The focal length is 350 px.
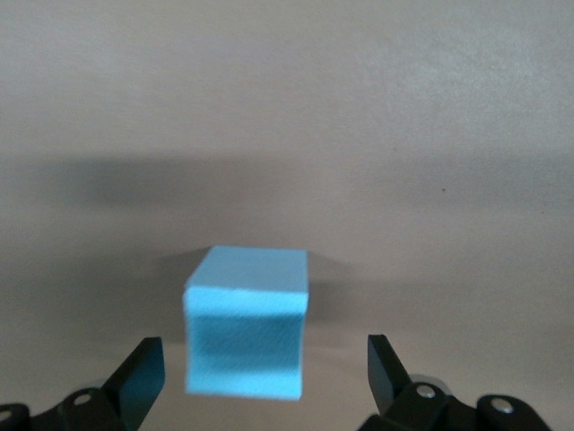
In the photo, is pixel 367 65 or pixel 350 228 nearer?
pixel 367 65

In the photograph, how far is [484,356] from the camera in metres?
0.230

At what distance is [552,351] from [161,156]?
0.280m

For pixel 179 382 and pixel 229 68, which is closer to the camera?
pixel 229 68

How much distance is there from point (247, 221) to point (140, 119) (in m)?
0.085

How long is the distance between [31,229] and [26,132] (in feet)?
0.194

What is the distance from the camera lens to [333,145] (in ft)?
0.654

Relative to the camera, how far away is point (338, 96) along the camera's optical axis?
19.3 cm

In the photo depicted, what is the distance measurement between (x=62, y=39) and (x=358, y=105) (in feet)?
0.547

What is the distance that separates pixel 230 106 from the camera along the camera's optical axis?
0.195 meters

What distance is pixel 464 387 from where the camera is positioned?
0.236 meters

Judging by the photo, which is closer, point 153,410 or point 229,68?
point 229,68

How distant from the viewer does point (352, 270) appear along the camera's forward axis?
218 millimetres

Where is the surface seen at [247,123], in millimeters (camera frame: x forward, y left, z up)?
(198, 24, 53)

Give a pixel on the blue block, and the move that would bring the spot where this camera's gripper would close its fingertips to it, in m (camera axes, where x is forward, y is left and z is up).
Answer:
(247, 325), offset (-0.010, 0.008, 0.012)

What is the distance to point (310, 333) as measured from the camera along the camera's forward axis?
0.229 meters

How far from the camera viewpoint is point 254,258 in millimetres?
194

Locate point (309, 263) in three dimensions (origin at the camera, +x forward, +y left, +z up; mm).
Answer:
(217, -13, -29)
